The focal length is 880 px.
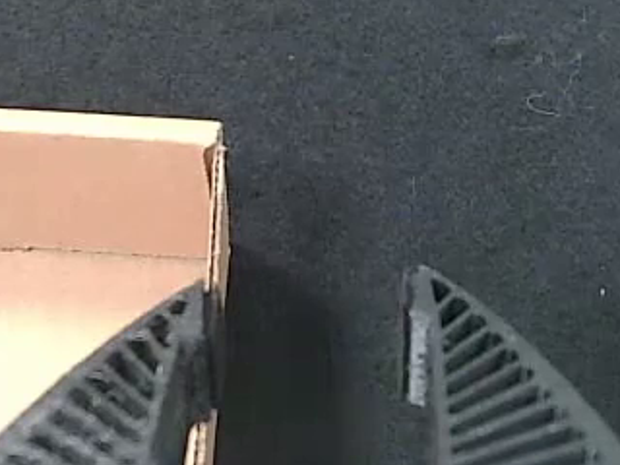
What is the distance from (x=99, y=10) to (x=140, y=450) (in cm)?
19.5

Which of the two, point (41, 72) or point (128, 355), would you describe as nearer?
point (128, 355)

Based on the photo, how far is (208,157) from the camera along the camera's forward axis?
0.609 ft

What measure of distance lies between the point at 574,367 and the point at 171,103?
130 mm

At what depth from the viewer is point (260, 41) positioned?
26.1 centimetres

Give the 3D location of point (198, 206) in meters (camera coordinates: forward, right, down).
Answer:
(0.204, -0.026, -0.006)

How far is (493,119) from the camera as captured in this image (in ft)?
0.809

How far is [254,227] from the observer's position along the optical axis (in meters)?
0.231

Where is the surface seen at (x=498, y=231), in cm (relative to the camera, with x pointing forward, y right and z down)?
(23.0, 4.9, 0.0)

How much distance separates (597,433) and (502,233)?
12.7 cm

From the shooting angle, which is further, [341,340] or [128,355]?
[341,340]

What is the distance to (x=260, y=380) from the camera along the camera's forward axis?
212 millimetres

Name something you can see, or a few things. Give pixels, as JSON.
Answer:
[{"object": "box wall", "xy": [210, 225]}]

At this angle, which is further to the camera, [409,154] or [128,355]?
[409,154]

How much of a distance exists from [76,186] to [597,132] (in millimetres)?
141

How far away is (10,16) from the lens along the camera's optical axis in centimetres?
26.6

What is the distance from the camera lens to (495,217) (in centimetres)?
23.2

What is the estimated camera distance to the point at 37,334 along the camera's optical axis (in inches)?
8.47
